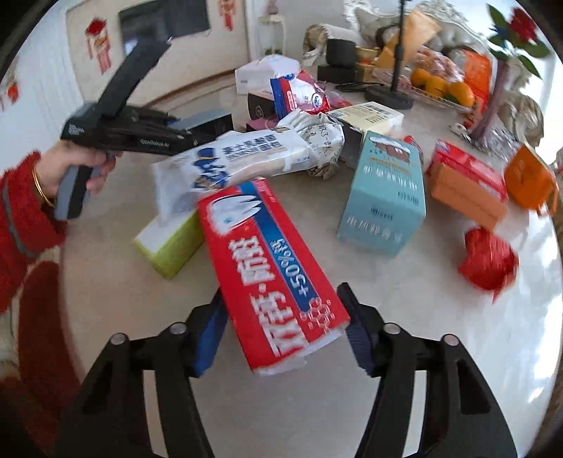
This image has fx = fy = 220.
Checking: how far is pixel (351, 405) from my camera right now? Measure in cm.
About 8.4 centimeters from the camera.

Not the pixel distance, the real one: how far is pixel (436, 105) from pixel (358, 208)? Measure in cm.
Best guess: 46.6 centimeters.

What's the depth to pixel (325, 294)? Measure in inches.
That's 3.3 inches.

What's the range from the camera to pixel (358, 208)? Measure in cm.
Looks like 11.9 centimeters.

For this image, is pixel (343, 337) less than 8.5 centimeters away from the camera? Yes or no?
No

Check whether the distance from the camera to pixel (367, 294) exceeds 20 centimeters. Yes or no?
No

